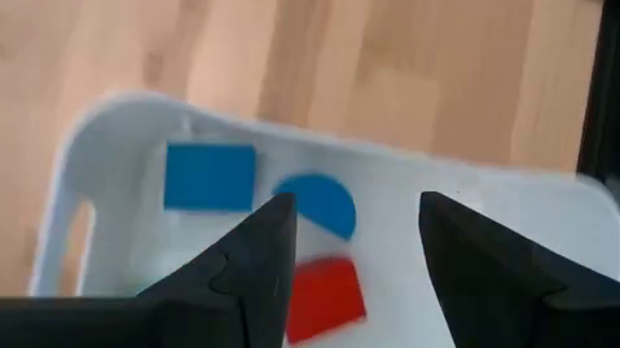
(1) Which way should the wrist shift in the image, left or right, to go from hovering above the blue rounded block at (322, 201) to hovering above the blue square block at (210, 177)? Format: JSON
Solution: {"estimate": "left"}
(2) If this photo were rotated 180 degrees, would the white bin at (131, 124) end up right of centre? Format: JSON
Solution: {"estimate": "yes"}
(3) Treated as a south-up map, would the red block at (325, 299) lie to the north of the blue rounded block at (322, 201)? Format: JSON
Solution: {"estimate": "yes"}
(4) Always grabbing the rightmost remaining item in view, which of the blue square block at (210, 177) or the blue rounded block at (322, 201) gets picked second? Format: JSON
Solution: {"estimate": "the blue square block"}
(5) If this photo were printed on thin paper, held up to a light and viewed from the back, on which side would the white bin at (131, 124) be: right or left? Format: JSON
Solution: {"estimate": "right"}
